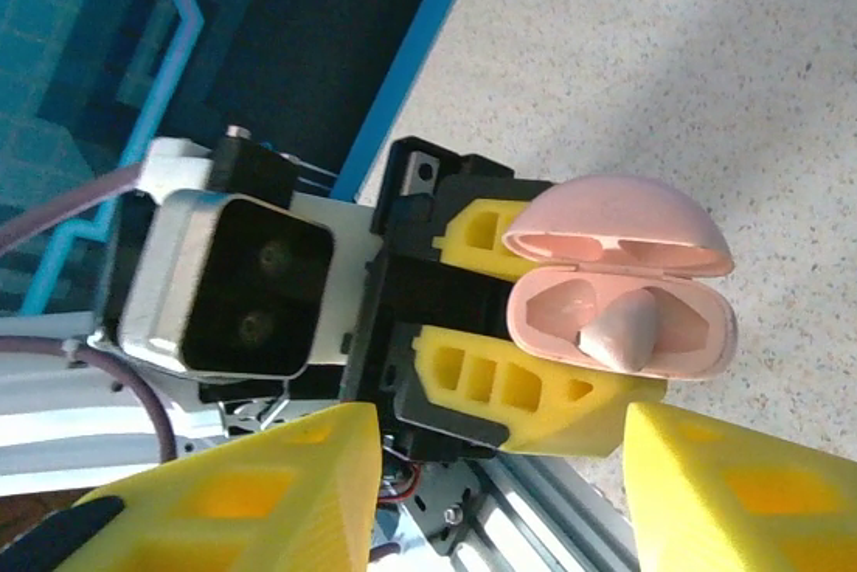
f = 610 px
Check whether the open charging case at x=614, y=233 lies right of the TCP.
Yes

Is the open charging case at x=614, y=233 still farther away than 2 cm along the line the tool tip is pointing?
Yes

